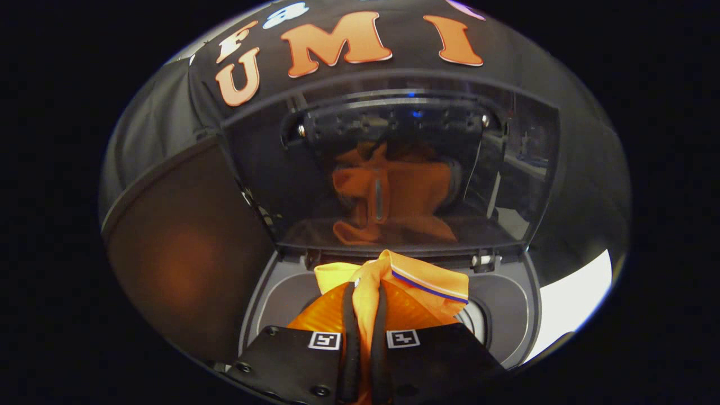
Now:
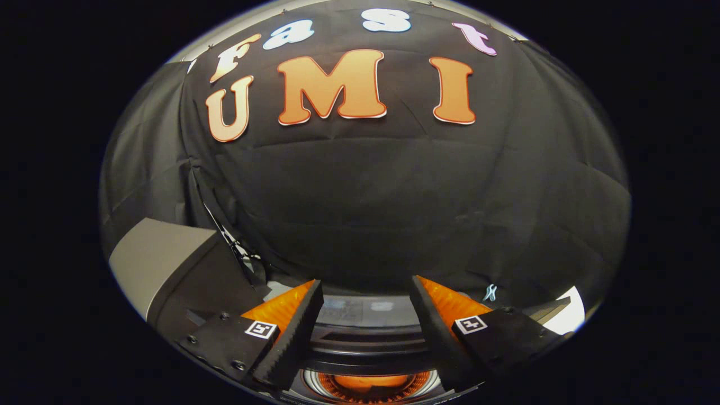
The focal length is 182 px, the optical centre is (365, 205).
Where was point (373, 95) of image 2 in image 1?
[376, 42]
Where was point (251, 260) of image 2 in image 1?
[272, 220]
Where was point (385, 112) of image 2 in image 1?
[390, 55]
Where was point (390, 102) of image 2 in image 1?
[394, 47]
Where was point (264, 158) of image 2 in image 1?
[278, 110]
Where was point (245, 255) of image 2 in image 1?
[267, 215]
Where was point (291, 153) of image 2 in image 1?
[304, 100]
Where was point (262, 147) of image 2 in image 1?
[276, 100]
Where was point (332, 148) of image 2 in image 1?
[343, 90]
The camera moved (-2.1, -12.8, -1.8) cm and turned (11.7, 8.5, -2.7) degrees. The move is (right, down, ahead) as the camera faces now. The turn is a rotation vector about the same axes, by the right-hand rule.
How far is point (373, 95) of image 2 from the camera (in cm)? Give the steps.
Match in image 1: (376, 42)
Lens distortion: too large to triangulate
Depth: about 49.2 cm
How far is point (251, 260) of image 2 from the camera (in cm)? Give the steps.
Match in image 1: (272, 220)
Lens distortion: too large to triangulate
Depth: about 95.6 cm
